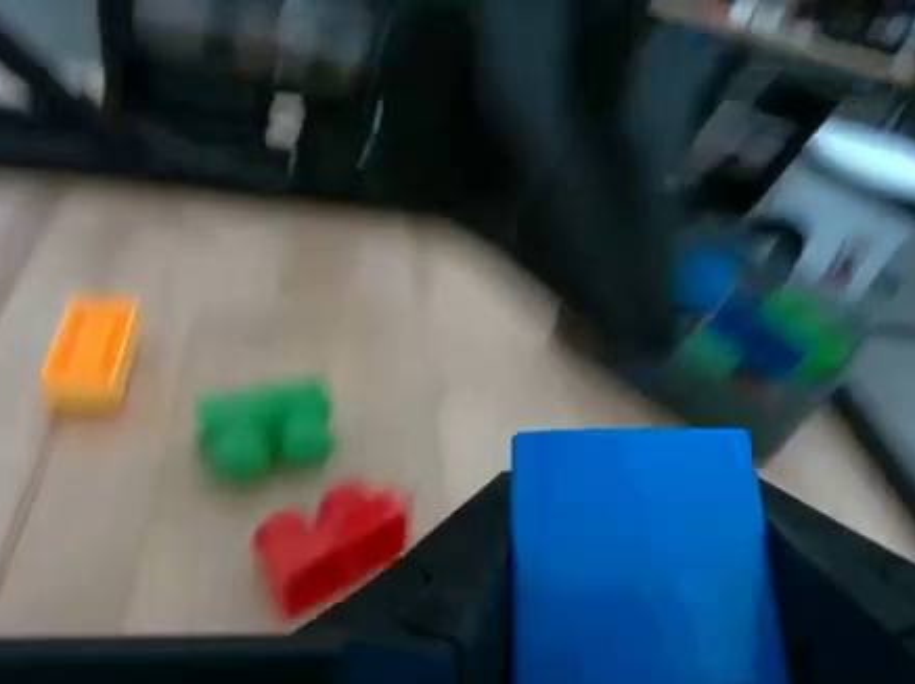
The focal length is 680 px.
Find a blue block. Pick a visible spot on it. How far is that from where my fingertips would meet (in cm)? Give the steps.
Where the fingertips would meet: at (619, 496), depth: about 10.9 cm
Blue block: at (650, 672), depth: about 7.5 cm
Ahead = object depth - fingertip depth = 7.5 - 10.9 = -3.4 cm
Right of the fingertips: about 0.0 cm
Down from the fingertips: about 1.4 cm
Total distance = sqrt(ahead^2 + right^2 + down^2) = sqrt((-3.4)^2 + 0.0^2 + 1.4^2) = 3.7 cm
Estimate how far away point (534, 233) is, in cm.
13.4
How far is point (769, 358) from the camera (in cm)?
42.7
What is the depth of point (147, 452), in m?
0.329
